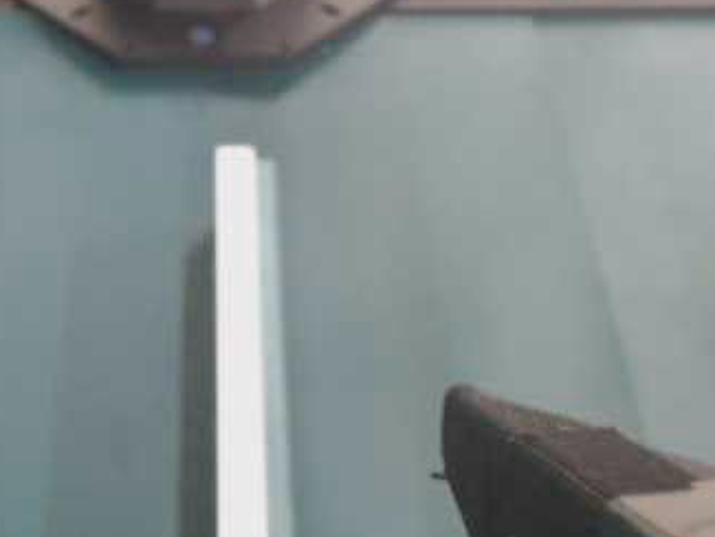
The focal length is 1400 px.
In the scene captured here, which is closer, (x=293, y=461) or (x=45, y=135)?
(x=293, y=461)

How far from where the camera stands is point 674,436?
574mm

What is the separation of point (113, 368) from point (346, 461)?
107mm

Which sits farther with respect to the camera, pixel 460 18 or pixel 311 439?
pixel 460 18

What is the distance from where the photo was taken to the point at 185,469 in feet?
1.784

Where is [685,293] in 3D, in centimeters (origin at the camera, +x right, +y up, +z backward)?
(14.4, -1.2, -63.5)

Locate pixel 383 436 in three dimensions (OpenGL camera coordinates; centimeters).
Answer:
(1.1, -6.7, -56.2)

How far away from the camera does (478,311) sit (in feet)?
2.025

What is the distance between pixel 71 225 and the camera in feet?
2.095

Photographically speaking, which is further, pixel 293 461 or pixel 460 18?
pixel 460 18

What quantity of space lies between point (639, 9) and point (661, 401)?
28.2cm

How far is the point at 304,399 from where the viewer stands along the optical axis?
57.5 centimetres

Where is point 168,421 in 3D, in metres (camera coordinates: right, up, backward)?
(-0.076, -0.062, -0.561)

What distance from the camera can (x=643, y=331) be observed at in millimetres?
617

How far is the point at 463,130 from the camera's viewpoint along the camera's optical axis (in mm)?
706

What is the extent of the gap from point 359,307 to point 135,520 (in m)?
0.148

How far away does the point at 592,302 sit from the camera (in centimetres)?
62.7

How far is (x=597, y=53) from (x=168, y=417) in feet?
1.086

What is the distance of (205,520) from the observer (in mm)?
526

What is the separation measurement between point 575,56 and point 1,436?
0.376 m

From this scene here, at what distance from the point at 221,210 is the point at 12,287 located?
101mm
